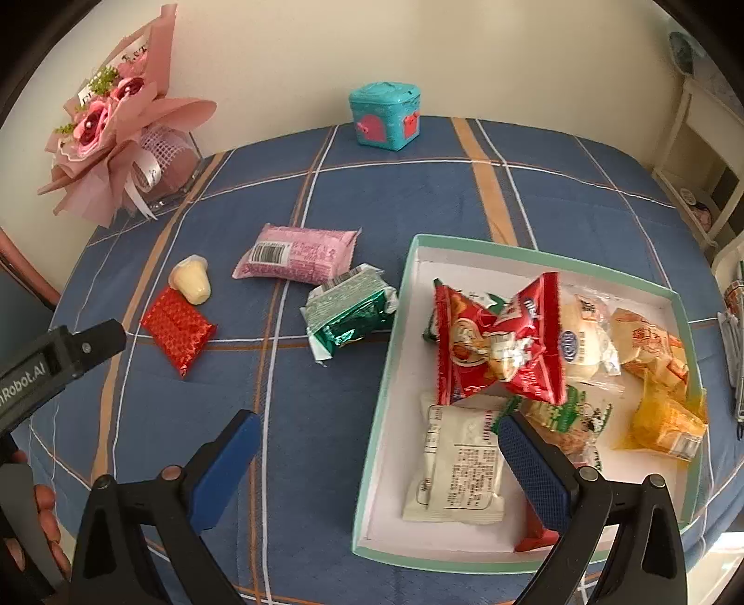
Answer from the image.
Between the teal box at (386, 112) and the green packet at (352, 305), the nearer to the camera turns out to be the green packet.
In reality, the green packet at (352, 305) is 62 mm wide.
